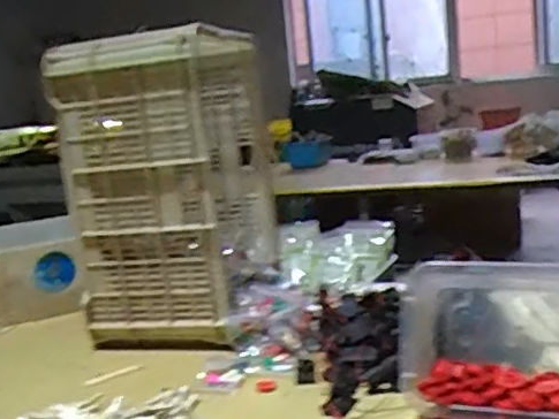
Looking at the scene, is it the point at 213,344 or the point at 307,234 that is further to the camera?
the point at 307,234

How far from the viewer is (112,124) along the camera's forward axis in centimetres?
112.0

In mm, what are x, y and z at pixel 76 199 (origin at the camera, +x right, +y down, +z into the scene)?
(-331, -16, 1113)

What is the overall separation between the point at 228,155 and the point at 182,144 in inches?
11.59

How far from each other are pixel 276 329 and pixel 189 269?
0.543 feet

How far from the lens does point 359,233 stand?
6.230 feet

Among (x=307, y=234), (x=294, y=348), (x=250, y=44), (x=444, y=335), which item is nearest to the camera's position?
(x=444, y=335)

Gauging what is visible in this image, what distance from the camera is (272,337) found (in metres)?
1.057

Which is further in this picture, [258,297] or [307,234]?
[307,234]

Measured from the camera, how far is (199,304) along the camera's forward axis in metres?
1.111

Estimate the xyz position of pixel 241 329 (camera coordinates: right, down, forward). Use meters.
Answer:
(-0.060, 0.189, 1.074)

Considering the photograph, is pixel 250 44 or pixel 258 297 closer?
pixel 258 297

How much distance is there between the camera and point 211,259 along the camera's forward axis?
1.085 metres

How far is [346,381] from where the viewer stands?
3.068ft

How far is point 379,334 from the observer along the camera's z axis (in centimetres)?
98.6

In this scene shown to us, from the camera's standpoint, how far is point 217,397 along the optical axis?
954mm

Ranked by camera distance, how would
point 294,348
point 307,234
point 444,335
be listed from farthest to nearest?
point 307,234 → point 294,348 → point 444,335

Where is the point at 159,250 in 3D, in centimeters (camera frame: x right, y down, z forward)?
(-19.7, 6.7, 112.5)

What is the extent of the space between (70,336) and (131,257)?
0.201 m

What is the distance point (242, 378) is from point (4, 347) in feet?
1.483

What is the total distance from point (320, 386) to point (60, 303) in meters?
0.613

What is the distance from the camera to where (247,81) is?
136.1 centimetres

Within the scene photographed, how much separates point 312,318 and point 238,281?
0.676ft
